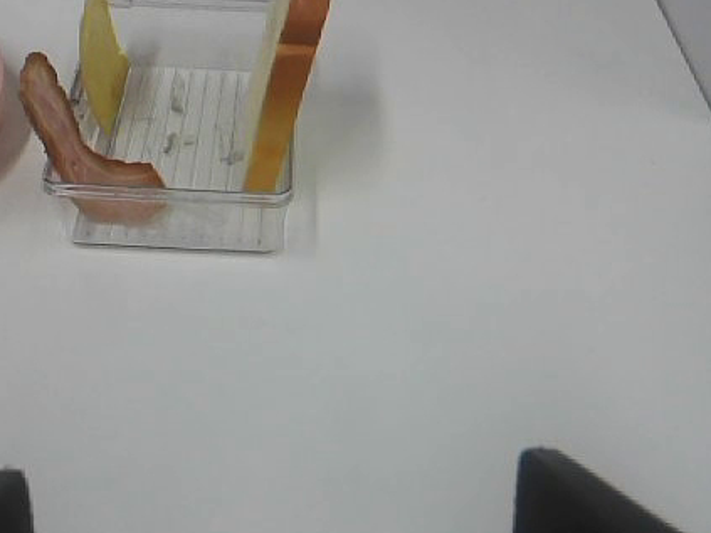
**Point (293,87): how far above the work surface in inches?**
Its height is 3.3 inches.

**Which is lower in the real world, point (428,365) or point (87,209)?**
Point (428,365) is lower.

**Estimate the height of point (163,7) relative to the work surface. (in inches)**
It's 1.6 inches up.

